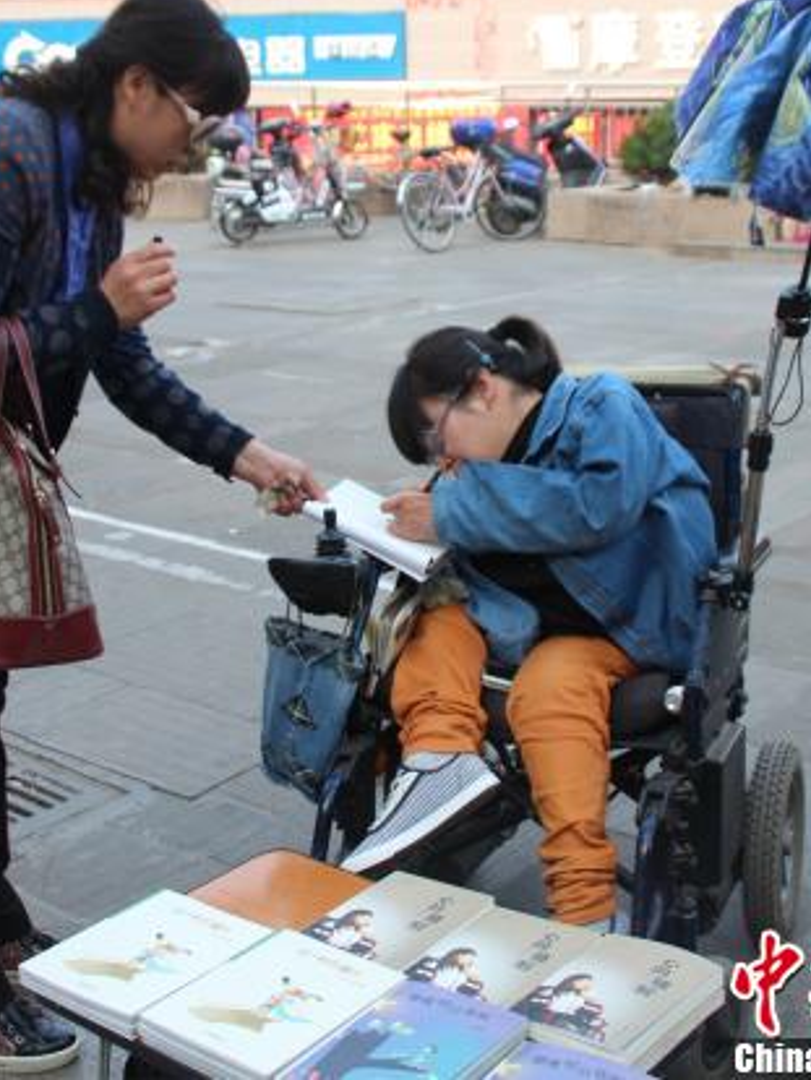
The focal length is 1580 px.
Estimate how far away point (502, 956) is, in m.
2.250
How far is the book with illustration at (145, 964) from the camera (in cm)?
220.9
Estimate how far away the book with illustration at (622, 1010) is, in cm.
213.7
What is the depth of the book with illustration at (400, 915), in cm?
234.2
